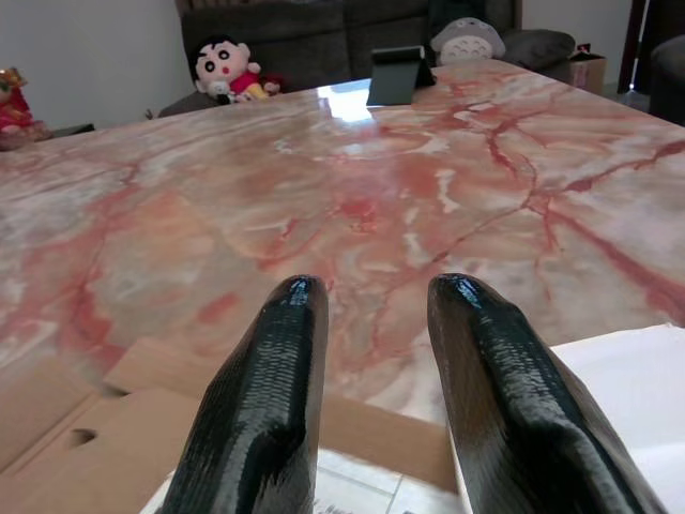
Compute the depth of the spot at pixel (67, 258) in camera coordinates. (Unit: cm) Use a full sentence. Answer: The camera is separated from the spot at pixel (67, 258) by 34.7 centimetres.
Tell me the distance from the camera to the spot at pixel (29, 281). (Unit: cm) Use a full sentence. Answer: Seen from the camera, the spot at pixel (29, 281) lies at a depth of 32.4 centimetres.
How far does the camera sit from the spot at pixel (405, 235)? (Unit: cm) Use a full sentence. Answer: By my estimate, the spot at pixel (405, 235) is 28.8 centimetres from the camera.
